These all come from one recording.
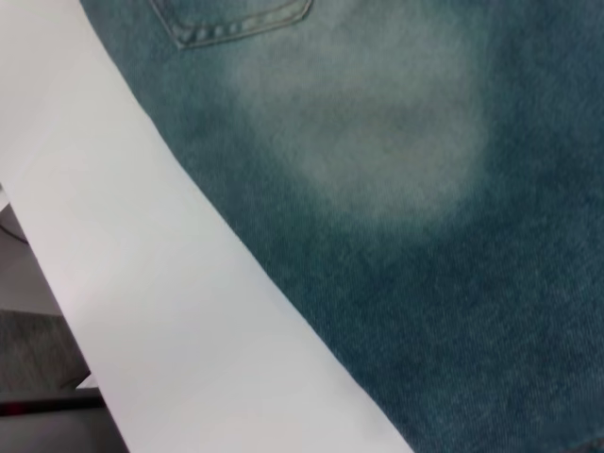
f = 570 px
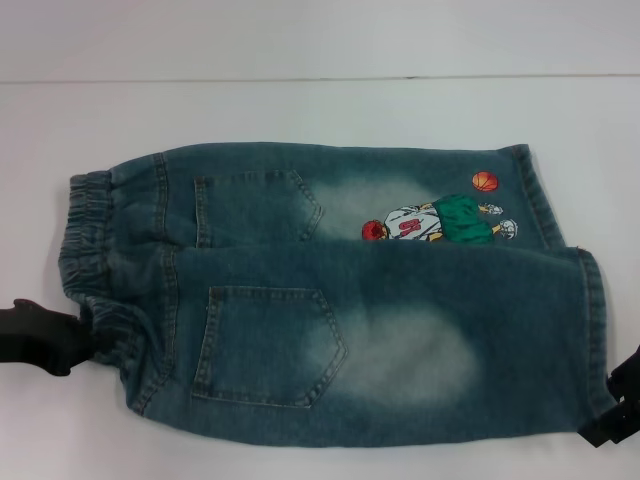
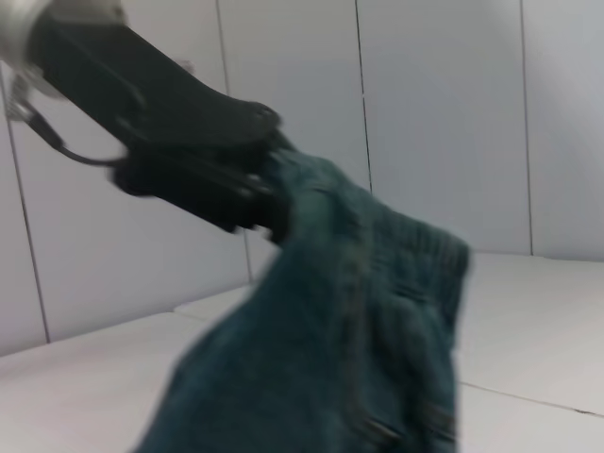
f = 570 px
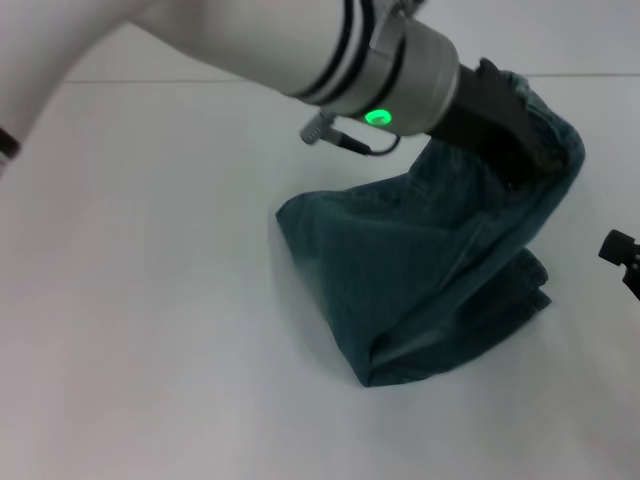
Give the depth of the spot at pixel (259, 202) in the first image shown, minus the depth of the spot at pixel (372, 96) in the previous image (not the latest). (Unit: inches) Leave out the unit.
-37.6

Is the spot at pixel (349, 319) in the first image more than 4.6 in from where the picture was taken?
Yes

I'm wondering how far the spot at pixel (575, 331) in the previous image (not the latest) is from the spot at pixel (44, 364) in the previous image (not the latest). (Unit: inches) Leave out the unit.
25.7

